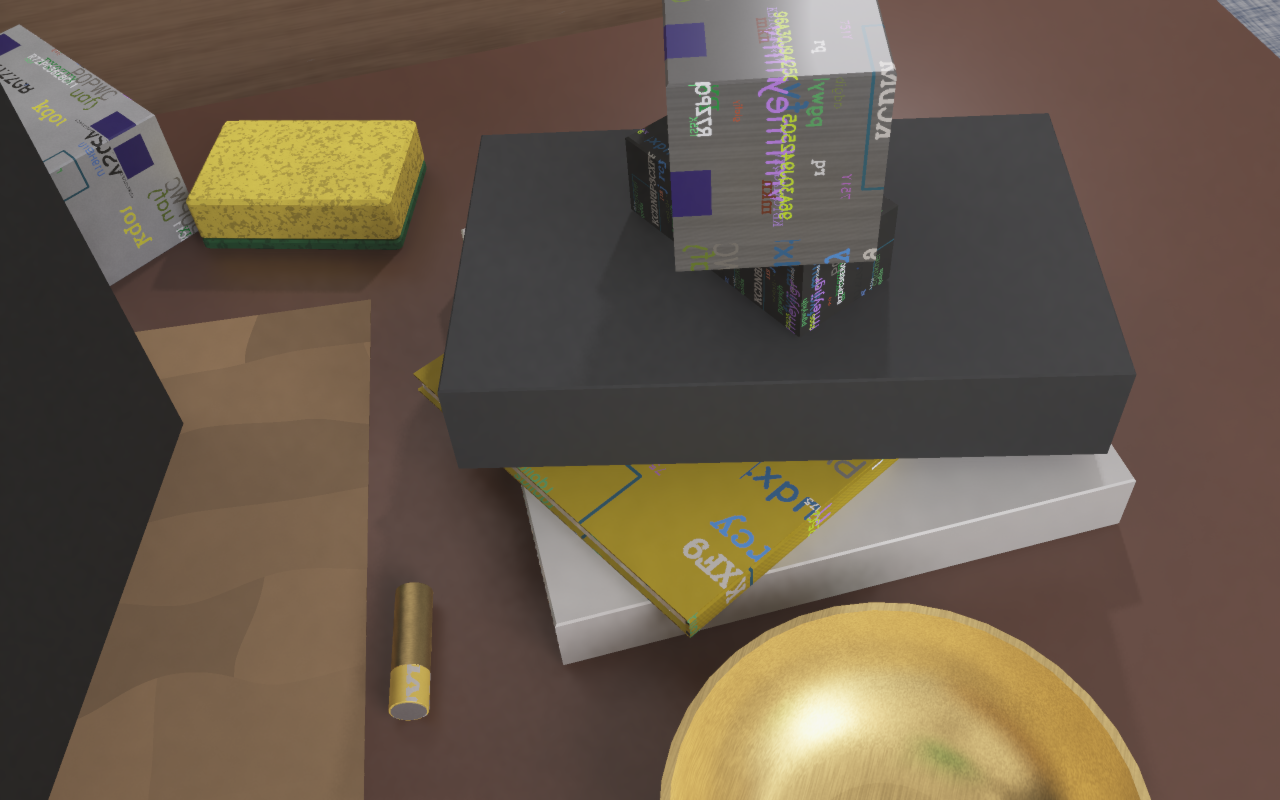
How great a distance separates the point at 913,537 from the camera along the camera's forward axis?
1.452 feet

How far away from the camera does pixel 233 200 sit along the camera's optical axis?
1.937 ft

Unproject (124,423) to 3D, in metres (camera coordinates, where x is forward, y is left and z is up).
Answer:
(0.485, 0.206, -0.009)

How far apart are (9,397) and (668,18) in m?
0.251

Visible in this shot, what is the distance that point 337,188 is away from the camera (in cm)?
59.1

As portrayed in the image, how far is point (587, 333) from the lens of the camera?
442mm

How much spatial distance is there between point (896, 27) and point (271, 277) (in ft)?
1.254

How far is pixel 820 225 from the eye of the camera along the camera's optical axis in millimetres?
392

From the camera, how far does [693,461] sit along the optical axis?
455mm

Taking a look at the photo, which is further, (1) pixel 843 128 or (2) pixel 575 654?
(2) pixel 575 654

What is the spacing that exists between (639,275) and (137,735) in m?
0.249

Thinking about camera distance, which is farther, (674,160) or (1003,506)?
(1003,506)

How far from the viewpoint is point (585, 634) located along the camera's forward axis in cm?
43.5

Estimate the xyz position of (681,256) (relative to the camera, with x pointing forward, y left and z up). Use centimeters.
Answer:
(40.1, -1.4, 4.7)

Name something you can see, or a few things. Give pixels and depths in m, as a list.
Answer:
- box (776, 130): 0.363 m
- battery (411, 652): 0.440 m

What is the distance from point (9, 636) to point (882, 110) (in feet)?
1.079

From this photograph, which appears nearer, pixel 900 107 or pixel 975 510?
pixel 975 510

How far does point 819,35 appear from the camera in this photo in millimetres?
363
